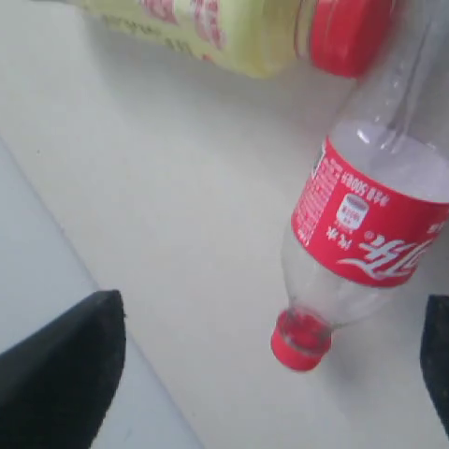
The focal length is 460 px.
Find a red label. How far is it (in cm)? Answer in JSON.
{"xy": [364, 229], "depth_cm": 17.9}
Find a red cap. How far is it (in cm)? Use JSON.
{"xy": [349, 28], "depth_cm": 16.5}
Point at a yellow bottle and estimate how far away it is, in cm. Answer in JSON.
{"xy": [252, 37], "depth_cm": 17.6}
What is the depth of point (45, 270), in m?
0.359
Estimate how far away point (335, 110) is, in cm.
23.4
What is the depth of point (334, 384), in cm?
29.9
